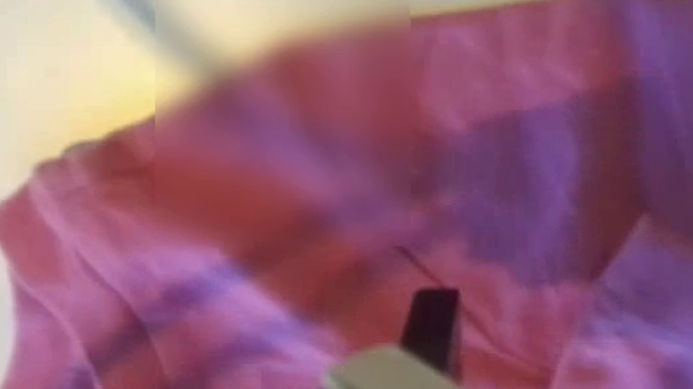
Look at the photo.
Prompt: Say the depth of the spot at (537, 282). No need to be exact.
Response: 20 centimetres

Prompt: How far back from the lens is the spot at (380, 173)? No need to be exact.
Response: 20 centimetres

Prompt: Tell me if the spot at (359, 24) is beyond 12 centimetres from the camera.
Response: Yep

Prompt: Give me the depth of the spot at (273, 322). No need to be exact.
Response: 21 centimetres

